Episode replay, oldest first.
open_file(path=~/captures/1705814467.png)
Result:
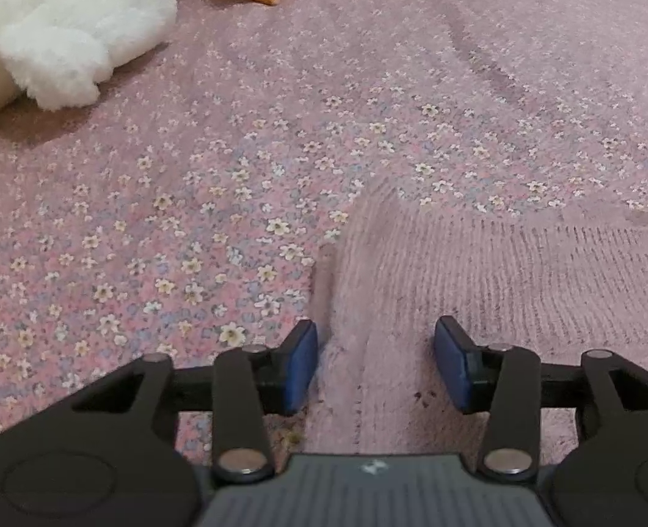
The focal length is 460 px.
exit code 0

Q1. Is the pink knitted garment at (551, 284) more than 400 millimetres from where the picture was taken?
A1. no

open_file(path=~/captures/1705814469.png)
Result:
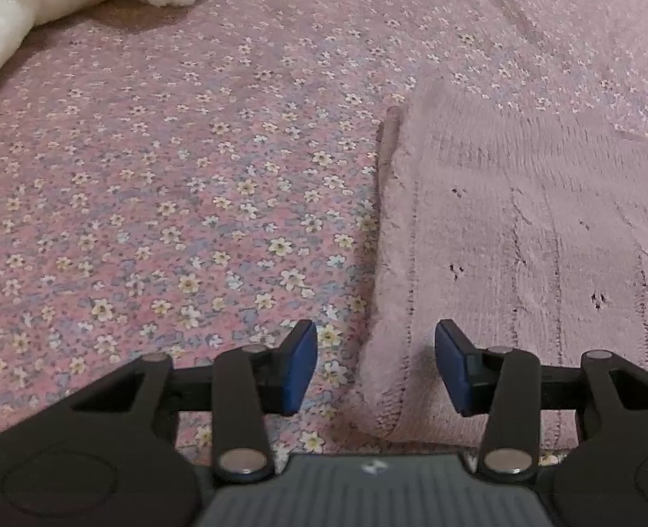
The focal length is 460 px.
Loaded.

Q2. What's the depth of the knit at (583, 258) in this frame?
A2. ~214 millimetres

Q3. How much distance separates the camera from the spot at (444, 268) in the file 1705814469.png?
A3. ~208 millimetres

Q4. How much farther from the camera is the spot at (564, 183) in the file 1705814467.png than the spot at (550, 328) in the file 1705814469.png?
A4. 61 millimetres

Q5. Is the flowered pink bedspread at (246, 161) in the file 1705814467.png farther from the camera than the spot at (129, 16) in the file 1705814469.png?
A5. no

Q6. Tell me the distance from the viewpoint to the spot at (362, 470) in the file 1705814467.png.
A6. ~64 millimetres

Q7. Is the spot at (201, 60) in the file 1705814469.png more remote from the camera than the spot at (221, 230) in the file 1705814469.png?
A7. yes

